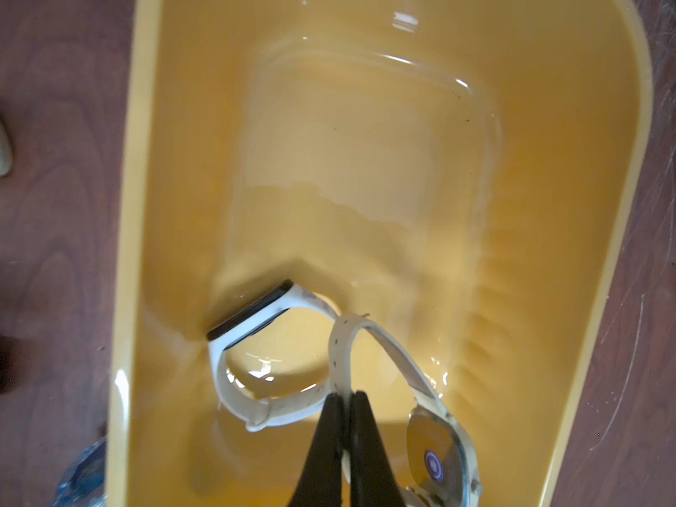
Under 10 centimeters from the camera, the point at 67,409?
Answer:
no
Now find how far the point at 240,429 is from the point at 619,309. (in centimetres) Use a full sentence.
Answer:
The distance from the point at 619,309 to the point at 240,429 is 26.7 centimeters.
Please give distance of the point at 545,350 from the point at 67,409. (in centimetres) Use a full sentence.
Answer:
The distance of the point at 545,350 from the point at 67,409 is about 23.0 centimeters.
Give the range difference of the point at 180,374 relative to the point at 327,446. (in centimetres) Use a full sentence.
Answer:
The distance from the camera to the point at 180,374 minus the distance to the point at 327,446 comes out to 5.6 centimeters.
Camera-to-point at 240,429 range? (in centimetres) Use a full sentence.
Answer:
The point at 240,429 is at a depth of 16.0 centimeters.
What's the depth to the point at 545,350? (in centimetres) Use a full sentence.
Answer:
Looking through the camera, the point at 545,350 is about 12.7 centimeters away.
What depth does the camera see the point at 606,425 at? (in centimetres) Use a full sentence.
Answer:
The camera is separated from the point at 606,425 by 21.6 centimeters.
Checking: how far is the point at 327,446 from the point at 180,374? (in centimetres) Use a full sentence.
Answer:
Going straight from the point at 327,446 to the point at 180,374 covers 8.7 centimeters.
